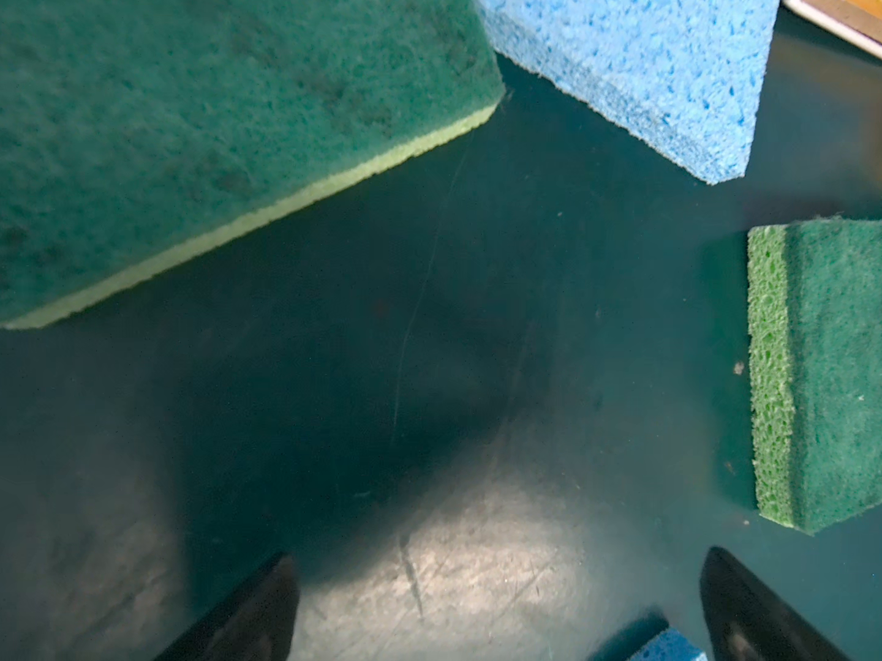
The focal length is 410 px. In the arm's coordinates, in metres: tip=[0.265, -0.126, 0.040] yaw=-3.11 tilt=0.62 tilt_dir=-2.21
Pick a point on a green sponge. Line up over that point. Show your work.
Green sponge: pixel (822, 267)
Spot straight below the gripper: (460, 499)
Error right in the picture ≈ 0.134 m
Error up in the picture ≈ 0.068 m
Picture right, in the arm's axes = (cos(yaw), sin(yaw)) = (cos(-3.11), sin(-3.11)) = (-1.000, -0.032)
Picture up, in the arm's axes = (-sin(yaw), cos(yaw)) = (0.032, -1.000)
Move = error right × picture right + error up × picture up = 0.134 × (-1.000, -0.032) + 0.068 × (0.032, -1.000) = (-0.132, -0.072) m
Goal = tip + move = (0.265, -0.126) + (-0.132, -0.072) = (0.133, -0.198) m
Length of the move = √((-0.132)² + (-0.072)²) = 0.150 m
Already lined up (within 0.02 m)? 0.150 ≥ 0.02, so no
